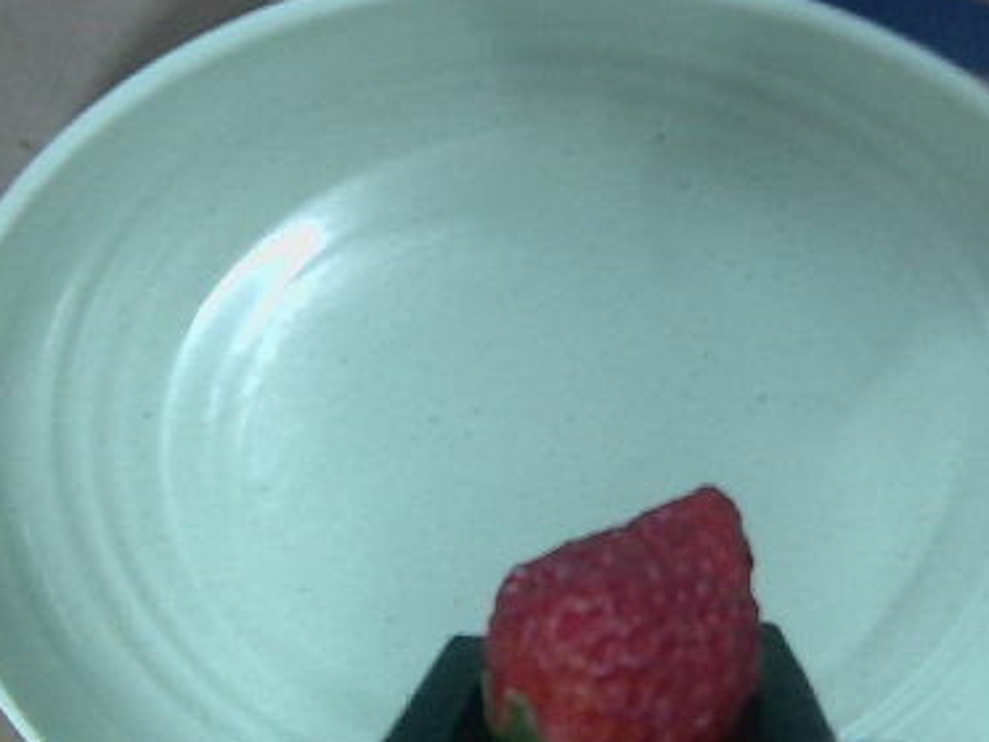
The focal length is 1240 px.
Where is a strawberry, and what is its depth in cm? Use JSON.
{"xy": [621, 642], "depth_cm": 12.8}
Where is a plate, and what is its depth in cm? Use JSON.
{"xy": [438, 266], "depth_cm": 18.6}
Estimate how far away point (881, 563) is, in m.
0.213
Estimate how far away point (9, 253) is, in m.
0.169
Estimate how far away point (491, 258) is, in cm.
18.5
